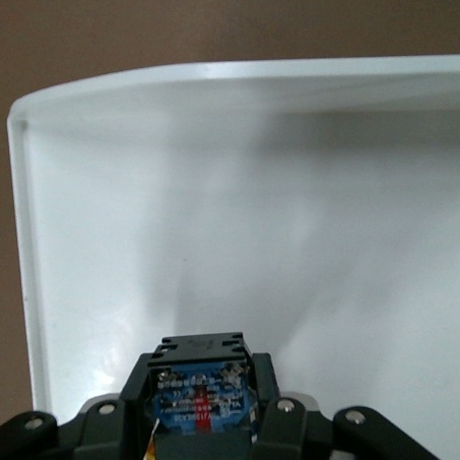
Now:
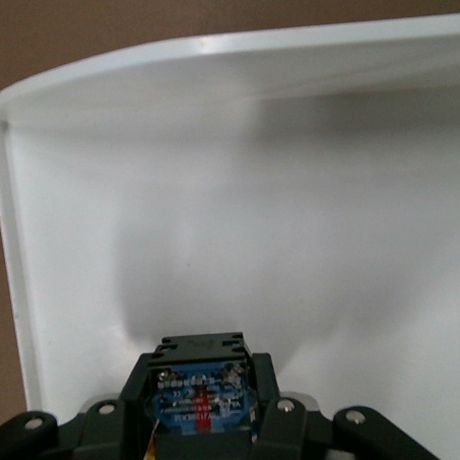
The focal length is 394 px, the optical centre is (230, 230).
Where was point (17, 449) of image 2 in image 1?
on the gripper
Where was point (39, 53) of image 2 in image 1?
[50, 50]
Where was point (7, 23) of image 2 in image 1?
[22, 21]
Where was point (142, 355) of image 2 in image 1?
on the gripper
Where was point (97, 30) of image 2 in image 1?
[108, 32]
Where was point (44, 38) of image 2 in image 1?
[56, 36]
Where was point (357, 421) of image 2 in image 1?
on the gripper
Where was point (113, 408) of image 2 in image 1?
on the gripper
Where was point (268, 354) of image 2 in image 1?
on the gripper
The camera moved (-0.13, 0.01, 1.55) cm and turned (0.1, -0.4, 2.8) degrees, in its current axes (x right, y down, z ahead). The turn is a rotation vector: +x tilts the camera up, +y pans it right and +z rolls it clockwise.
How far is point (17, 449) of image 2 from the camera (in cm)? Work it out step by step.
Match in image 1: it moves with the camera, so can't triangulate
Depth ~ 9.8 cm
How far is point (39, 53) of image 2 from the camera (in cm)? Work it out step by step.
Match in image 1: (50, 50)
Lens distortion: small
Corrected for the turn = (50, 50) rotated by (-0.1, 0.4, -2.8) degrees = (45, 60)
Shift in y = 60 - 53 = 7 px, too small to triangulate
Depth ~ 35.0 cm
